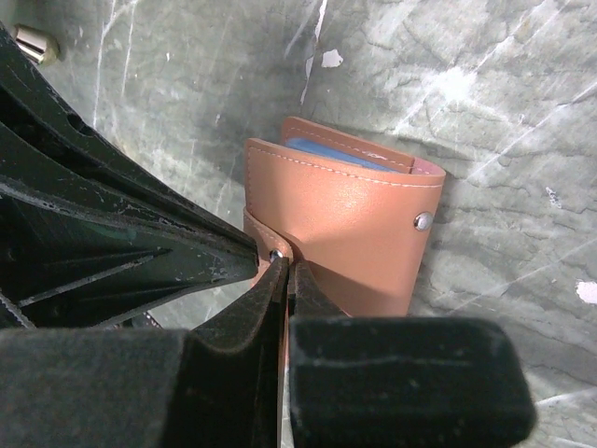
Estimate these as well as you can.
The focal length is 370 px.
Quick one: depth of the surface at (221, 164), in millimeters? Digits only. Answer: 194
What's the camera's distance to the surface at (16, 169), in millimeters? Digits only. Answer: 94
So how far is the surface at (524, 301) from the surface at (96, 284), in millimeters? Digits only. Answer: 149
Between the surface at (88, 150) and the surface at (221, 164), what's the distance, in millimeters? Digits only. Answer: 81
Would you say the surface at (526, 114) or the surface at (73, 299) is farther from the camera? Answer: surface at (73, 299)
